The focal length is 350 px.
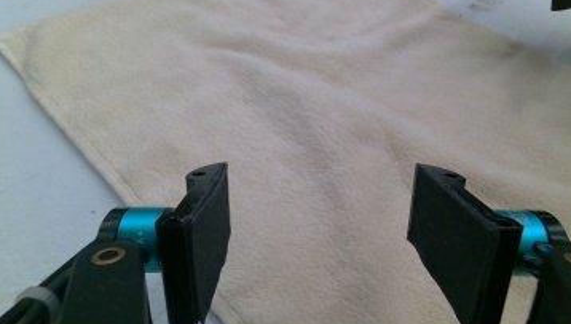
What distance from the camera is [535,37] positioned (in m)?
0.335

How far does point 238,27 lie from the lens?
0.295m

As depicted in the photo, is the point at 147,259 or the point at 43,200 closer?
the point at 147,259

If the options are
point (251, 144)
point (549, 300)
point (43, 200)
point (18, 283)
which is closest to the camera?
point (549, 300)

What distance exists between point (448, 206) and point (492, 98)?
22.6 cm

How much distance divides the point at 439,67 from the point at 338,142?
0.131 m

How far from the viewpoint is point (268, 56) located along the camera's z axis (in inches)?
10.69

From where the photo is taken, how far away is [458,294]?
0.251ft

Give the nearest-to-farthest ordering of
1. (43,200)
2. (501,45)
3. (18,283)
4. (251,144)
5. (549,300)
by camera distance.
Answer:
(549,300), (18,283), (43,200), (251,144), (501,45)

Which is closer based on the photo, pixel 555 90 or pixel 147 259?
pixel 147 259

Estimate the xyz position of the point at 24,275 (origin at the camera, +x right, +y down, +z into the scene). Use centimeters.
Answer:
(-11.2, 4.9, 14.7)

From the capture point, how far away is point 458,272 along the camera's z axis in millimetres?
77

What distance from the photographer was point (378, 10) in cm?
34.0

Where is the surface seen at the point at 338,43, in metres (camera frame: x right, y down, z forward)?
(0.045, -0.099, 0.294)

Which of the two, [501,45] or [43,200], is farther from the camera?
[501,45]

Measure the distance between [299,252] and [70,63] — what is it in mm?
209

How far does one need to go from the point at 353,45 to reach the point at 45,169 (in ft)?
0.781

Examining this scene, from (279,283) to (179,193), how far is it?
0.071 metres

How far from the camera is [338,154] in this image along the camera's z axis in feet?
0.695

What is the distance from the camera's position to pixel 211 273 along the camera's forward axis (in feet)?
0.266

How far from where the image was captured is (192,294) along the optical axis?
0.071 meters

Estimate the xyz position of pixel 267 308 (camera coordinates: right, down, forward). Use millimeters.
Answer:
(-8, 63, 148)

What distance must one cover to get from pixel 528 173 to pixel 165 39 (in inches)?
10.84
